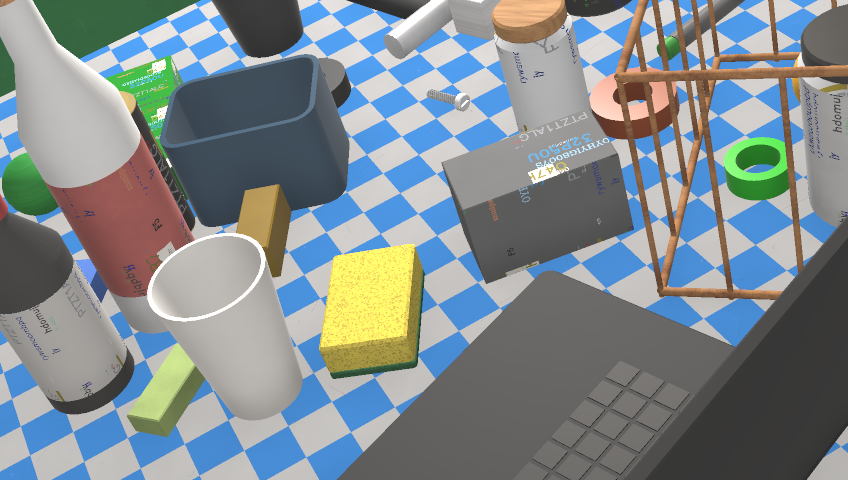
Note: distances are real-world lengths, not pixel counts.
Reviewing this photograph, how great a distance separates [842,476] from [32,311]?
536 millimetres

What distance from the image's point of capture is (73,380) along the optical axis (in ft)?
3.052

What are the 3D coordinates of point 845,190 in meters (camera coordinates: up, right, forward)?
(0.033, 0.279, 0.856)

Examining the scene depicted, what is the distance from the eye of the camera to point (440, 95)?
1.117m

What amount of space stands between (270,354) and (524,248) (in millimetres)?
199

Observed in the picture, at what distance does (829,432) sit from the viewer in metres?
0.739

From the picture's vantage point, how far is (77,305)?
907mm

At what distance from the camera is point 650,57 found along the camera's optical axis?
109.5 centimetres

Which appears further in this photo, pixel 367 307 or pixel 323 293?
pixel 323 293

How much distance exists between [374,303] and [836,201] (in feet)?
1.059

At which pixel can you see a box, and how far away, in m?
(539, 195), 0.903 m

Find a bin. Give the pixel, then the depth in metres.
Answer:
(258,151), 1.027 metres

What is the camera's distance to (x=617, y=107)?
3.363 feet

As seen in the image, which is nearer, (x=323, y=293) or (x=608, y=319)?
(x=608, y=319)

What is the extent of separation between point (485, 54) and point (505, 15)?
0.199m

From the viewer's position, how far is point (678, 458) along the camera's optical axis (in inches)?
20.61

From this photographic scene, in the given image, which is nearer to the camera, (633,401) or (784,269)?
(633,401)

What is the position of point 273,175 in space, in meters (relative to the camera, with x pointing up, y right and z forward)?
(0.052, -0.122, 1.043)

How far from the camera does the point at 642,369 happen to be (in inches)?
32.61
